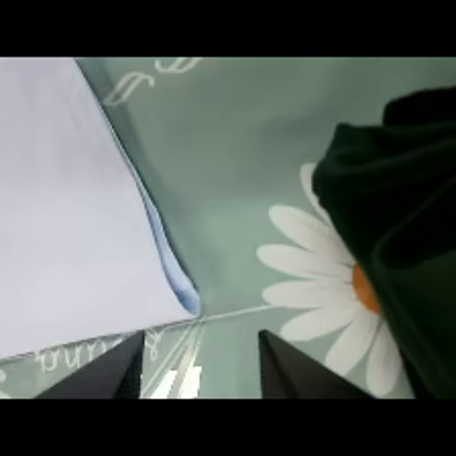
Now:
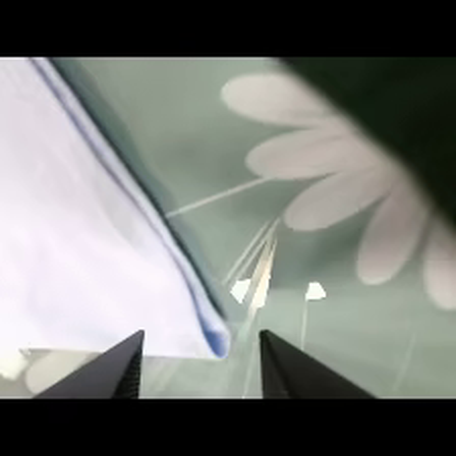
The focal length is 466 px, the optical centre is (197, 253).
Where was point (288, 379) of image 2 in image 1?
on the gripper
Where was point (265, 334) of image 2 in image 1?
on the gripper
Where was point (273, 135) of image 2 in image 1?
[279, 271]
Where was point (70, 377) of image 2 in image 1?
on the gripper
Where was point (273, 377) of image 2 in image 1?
on the gripper
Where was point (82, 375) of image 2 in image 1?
on the gripper
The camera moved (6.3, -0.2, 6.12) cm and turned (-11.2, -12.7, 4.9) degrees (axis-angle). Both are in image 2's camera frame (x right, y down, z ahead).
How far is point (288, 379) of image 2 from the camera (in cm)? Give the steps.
In image 1: it moves with the camera, so can't triangulate
Depth by eye ≈ 15.6 cm
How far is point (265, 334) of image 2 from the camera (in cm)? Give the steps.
In image 1: it moves with the camera, so can't triangulate
Depth by eye ≈ 18.8 cm
